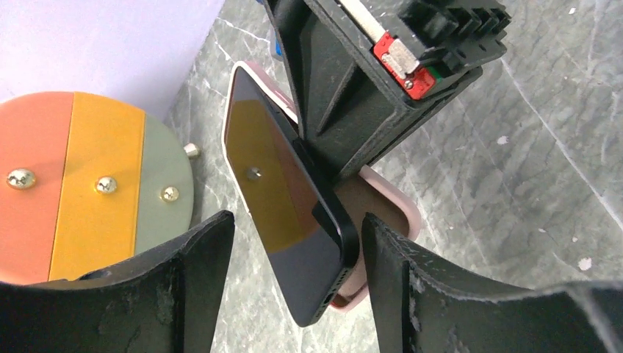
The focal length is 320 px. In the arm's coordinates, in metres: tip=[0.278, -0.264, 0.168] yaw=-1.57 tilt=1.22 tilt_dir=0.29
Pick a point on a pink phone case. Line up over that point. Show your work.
Pink phone case: pixel (355, 284)
Where the gripper would land: (297, 215)
Offset right in the picture ≈ 0.015 m
Offset up in the picture ≈ -0.032 m
Picture right, in the arm's axes = (cos(yaw), sin(yaw)) = (cos(-1.57), sin(-1.57)) = (0.001, -1.000)
Picture up, in the arm's axes = (-sin(yaw), cos(yaw)) = (1.000, 0.001)
Move = offset right × picture right + offset up × picture up = 0.015 × (0.001, -1.000) + (-0.032) × (1.000, 0.001) = (-0.032, -0.015) m
Goal = tip + move = (0.278, -0.264) + (-0.032, -0.015) = (0.246, -0.279) m
Length of the move = √((-0.032)² + (-0.015)²) = 0.035 m
Already lined up (within 0.02 m)? 0.035 ≥ 0.02, so no
